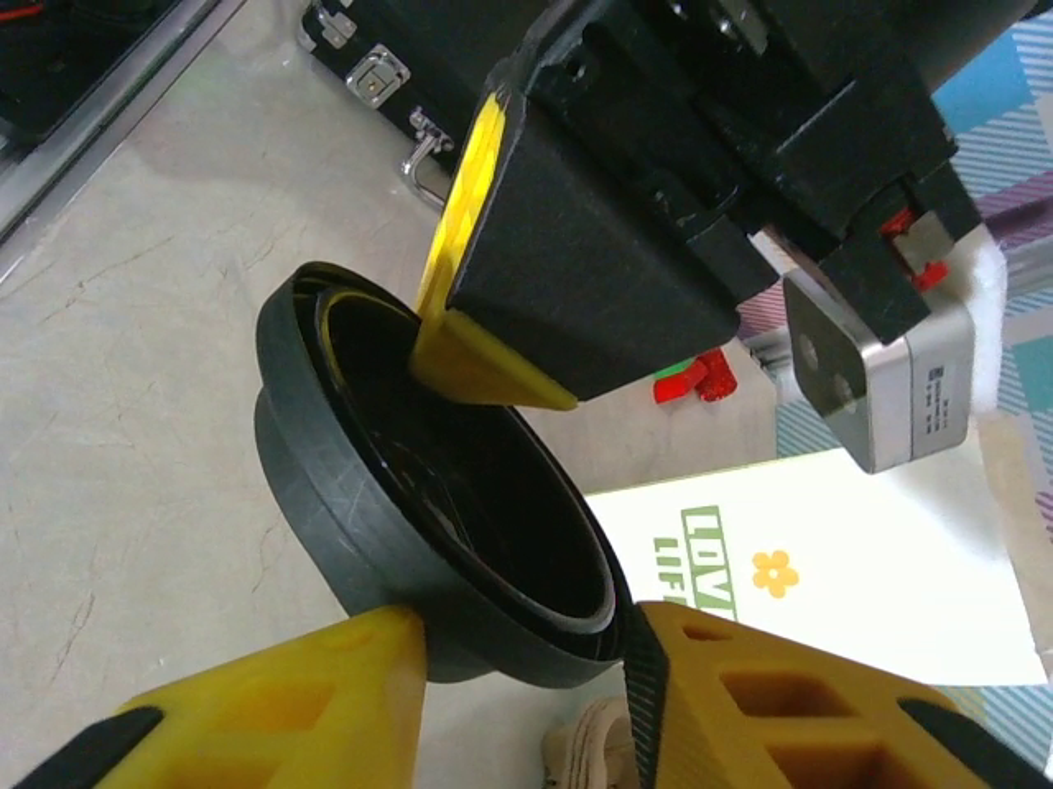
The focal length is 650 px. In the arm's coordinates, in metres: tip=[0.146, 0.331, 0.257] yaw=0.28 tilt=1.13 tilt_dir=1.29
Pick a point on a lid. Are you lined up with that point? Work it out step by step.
Lid: pixel (380, 477)
Going straight down, the gripper lands at: (529, 640)
Offset right in the image ≈ -0.026 m
Offset up in the image ≈ 0.019 m
Image right, in the arm's axes = (cos(yaw), sin(yaw)) = (cos(0.28), sin(0.28)) = (0.961, 0.276)
Image up, in the arm's axes = (-sin(yaw), cos(yaw)) = (-0.276, 0.961)
Move = offset right × image right + offset up × image up = -0.026 × (0.961, 0.276) + 0.019 × (-0.276, 0.961) = (-0.030, 0.011) m
Goal = tip + move = (0.146, 0.331) + (-0.030, 0.011) = (0.116, 0.342) m
Length of the move = √((-0.030)² + 0.011²) = 0.032 m
Lined up (within 0.02 m)? 0.032 ≥ 0.02, so no
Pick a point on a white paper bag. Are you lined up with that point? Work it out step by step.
White paper bag: pixel (823, 561)
Going straight down, the gripper lands at: (529, 640)
Offset right in the image ≈ 0.272 m
Offset up in the image ≈ 0.047 m
Image right, in the arm's axes = (cos(yaw), sin(yaw)) = (cos(0.28), sin(0.28)) = (0.961, 0.276)
Image up, in the arm's axes = (-sin(yaw), cos(yaw)) = (-0.276, 0.961)
Move = offset right × image right + offset up × image up = 0.272 × (0.961, 0.276) + 0.047 × (-0.276, 0.961) = (0.248, 0.120) m
Goal = tip + move = (0.146, 0.331) + (0.248, 0.120) = (0.394, 0.451) m
Length of the move = √(0.248² + 0.120²) = 0.276 m
Lined up (within 0.02 m)? 0.276 ≥ 0.02, so no
